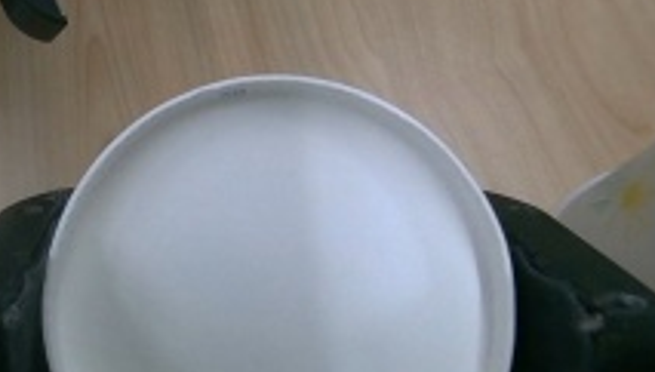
The camera sees the surface at column 558, row 284 at a depth of 8 cm.
When the surface at column 59, row 256 and the surface at column 367, row 72 are compared by camera distance, the farther is the surface at column 367, row 72.
The surface at column 625, row 23 lies at roughly 32 cm from the camera.
